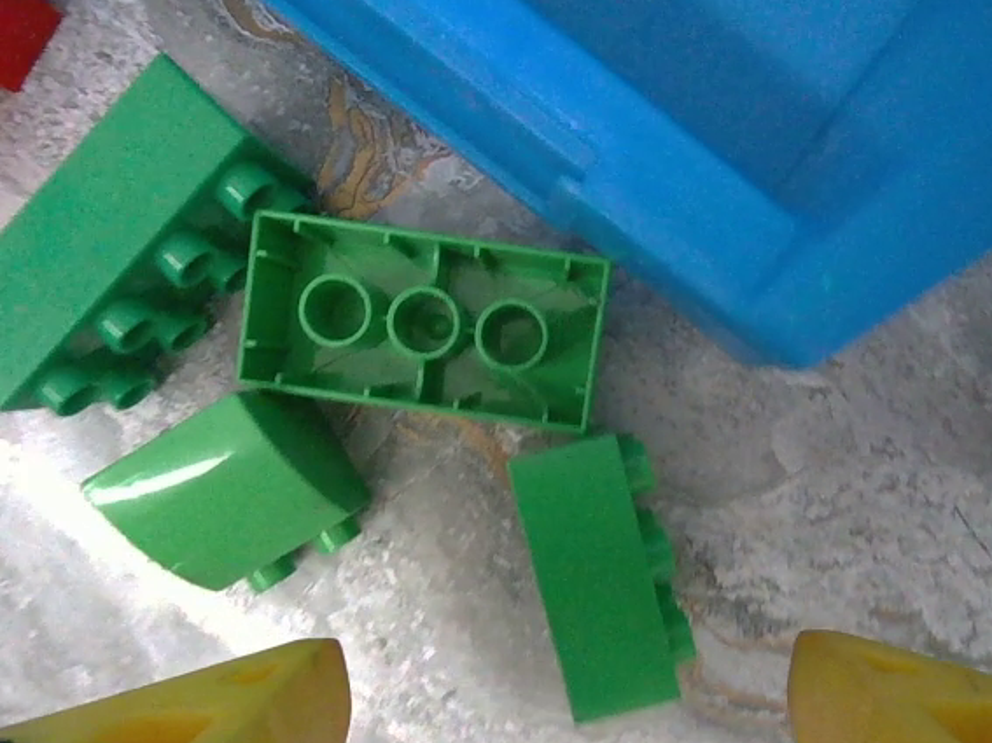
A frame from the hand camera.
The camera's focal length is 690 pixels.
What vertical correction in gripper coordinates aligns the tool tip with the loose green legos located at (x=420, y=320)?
Up: 3.1 centimeters.

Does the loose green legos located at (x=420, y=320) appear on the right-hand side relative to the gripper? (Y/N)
N.

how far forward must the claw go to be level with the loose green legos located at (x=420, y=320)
5.8 centimeters.

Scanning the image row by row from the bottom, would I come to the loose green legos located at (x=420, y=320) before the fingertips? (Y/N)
N.

